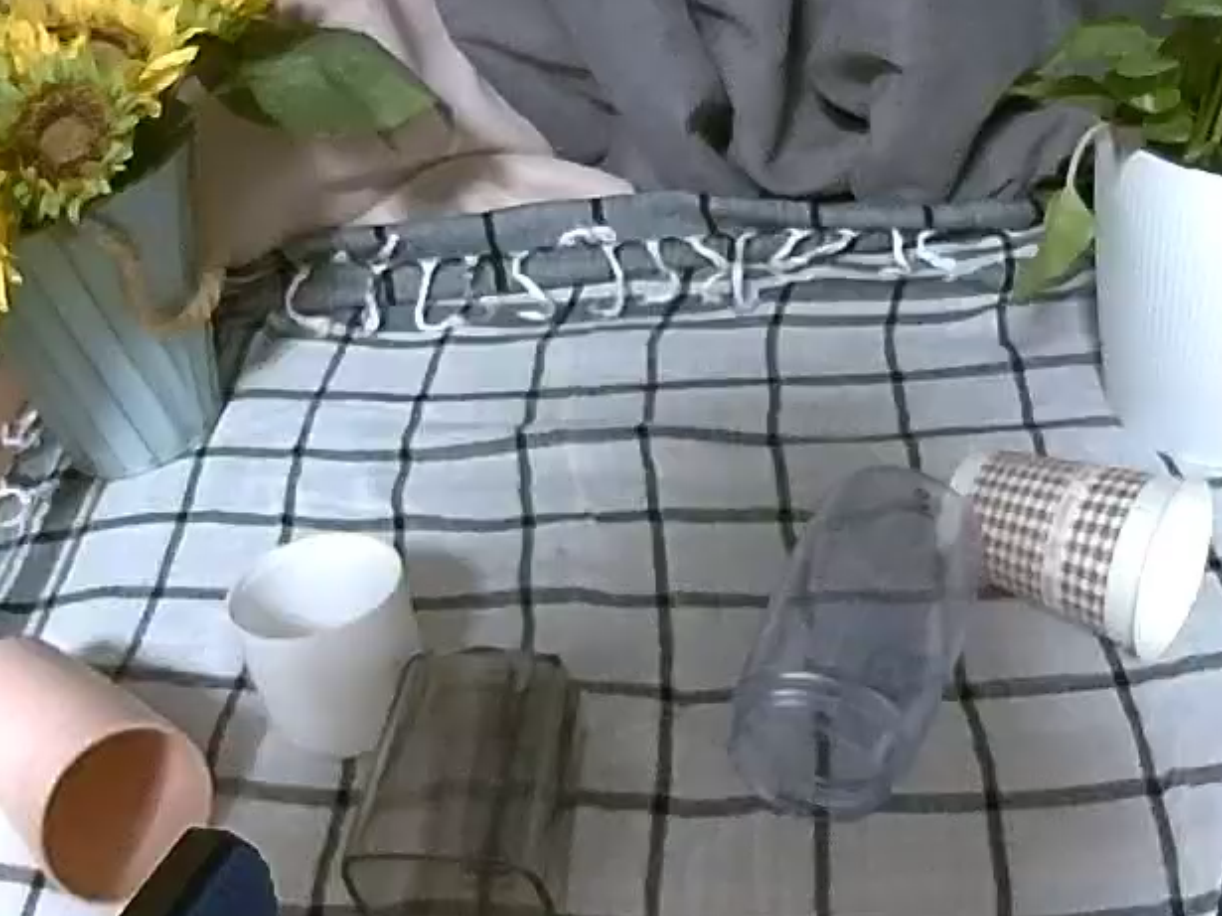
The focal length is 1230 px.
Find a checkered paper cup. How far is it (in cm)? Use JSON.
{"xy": [1087, 547], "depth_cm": 43.9}
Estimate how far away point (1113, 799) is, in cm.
41.3
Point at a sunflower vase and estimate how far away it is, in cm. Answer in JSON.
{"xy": [124, 344], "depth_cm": 54.5}
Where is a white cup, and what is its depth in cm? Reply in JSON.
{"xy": [326, 642], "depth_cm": 40.5}
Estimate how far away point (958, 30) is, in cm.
56.8
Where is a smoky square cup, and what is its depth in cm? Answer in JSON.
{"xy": [465, 795], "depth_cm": 39.6}
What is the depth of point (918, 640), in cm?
41.1
